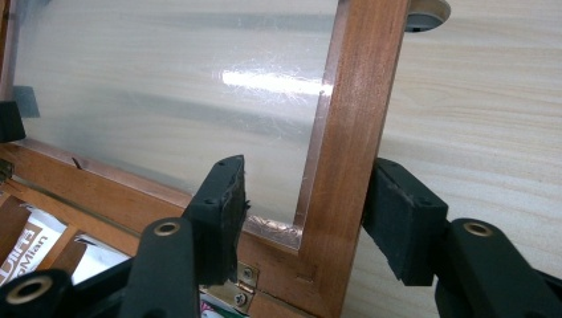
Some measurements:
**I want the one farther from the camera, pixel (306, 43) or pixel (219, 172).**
I'd go with pixel (306, 43).

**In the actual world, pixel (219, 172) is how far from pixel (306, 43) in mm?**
Approximately 195 millimetres.

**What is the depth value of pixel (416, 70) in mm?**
Estimated at 202 millimetres.

